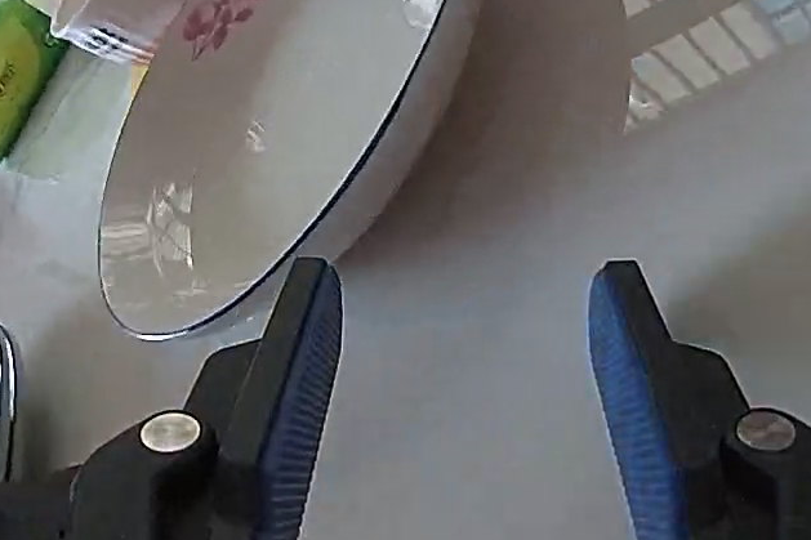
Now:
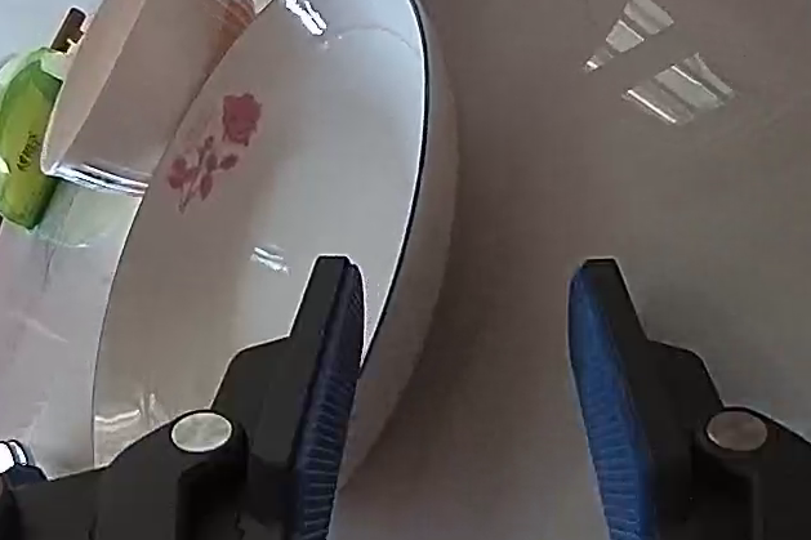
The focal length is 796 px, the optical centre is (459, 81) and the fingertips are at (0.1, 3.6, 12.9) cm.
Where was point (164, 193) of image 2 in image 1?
[178, 48]
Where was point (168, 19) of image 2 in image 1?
out of view
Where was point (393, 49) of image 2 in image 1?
out of view
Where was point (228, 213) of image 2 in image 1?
[236, 74]
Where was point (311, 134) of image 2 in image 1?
[319, 1]
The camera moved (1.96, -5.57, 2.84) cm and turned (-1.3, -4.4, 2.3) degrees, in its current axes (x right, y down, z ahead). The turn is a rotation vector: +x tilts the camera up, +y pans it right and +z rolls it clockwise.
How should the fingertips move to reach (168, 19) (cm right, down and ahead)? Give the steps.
Match in image 1: out of view, so can't triangulate
Depth ≈ 26.2 cm
Right of the camera ≈ -10.1 cm
Down from the camera ≈ -2.1 cm
Offset = (right, down, depth) - fingertips = (-10.1, -2.1, 26.2) - (0.1, 3.6, 12.9) = (-10.2, -5.7, 13.3) cm
Between the fingers? no
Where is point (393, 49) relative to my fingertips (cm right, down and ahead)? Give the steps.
Match in image 1: out of view, so can't triangulate
Depth ≈ 20.8 cm
Right of the camera = (x - centre x) × depth / focal length = (393 - 459) × 20.8 / 796 = -1.7 cm
Down from the camera = (y - centre y) × depth / focal length = (49 - 81) × 20.8 / 796 = -0.8 cm
Offset = (right, down, depth) - fingertips = (-1.7, -0.8, 20.8) - (0.1, 3.6, 12.9) = (-1.8, -4.4, 7.9) cm
Between the fingers? no
